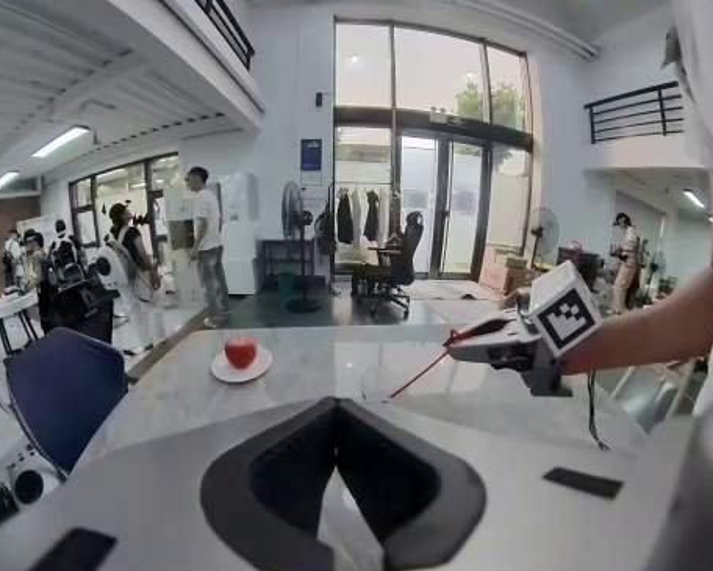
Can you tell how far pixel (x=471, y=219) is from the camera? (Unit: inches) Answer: 144.5 inches
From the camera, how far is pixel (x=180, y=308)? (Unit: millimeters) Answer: 2773 millimeters
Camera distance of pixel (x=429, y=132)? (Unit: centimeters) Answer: 317.6 centimeters
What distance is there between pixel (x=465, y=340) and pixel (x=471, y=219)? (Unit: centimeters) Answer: 393.8 centimeters
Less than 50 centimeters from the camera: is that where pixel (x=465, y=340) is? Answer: Yes
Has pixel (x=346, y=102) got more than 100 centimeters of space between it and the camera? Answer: Yes
